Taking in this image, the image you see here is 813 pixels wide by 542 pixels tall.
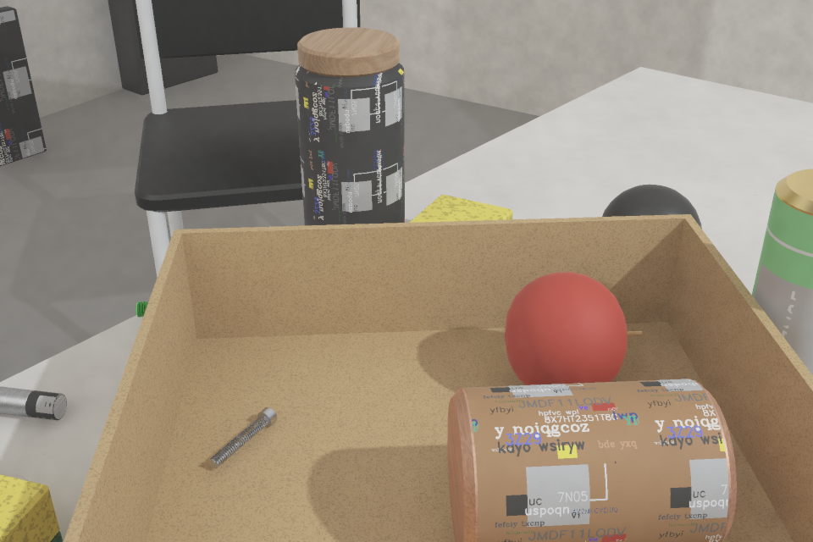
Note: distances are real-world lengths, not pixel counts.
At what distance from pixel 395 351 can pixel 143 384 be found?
0.168 metres

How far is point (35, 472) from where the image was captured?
44.8cm

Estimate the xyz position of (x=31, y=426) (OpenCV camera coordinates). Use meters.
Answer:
(-0.199, 0.083, 0.479)

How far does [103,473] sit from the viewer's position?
1.124 feet

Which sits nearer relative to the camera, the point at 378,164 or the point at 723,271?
the point at 723,271

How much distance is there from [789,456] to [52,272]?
6.584ft

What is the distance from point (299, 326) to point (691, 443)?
26.0cm

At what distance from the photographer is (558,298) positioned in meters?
0.459

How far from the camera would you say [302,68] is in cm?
58.5

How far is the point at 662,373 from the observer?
1.686 ft

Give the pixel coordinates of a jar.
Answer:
(351, 127)

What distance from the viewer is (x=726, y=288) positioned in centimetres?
46.9

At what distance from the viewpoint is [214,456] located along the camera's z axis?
443 millimetres

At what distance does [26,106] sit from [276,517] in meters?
2.584

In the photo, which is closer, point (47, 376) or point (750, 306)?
point (750, 306)

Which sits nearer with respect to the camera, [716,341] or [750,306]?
[750,306]

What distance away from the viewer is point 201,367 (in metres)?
0.520

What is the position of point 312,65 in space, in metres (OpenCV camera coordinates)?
(-0.060, -0.130, 0.569)
